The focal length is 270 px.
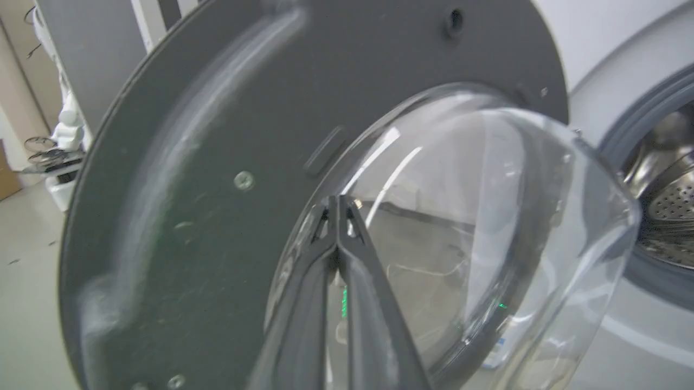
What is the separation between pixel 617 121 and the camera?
29.7cm

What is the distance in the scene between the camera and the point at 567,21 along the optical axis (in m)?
0.28

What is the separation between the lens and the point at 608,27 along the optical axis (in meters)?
0.26

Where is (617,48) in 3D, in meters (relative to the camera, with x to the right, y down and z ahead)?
(0.299, -0.153, 0.262)

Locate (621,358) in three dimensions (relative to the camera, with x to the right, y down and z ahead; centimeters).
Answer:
(44.1, 26.6, 37.8)

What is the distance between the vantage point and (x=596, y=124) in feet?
1.02

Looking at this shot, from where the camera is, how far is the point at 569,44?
286 millimetres

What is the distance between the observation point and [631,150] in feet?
0.98

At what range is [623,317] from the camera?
0.36 m

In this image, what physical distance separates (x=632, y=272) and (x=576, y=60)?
0.30 metres

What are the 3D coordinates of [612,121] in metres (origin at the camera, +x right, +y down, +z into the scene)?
(0.328, -0.083, 0.300)

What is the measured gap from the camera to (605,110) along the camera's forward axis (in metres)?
0.30

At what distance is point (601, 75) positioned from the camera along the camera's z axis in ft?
0.94
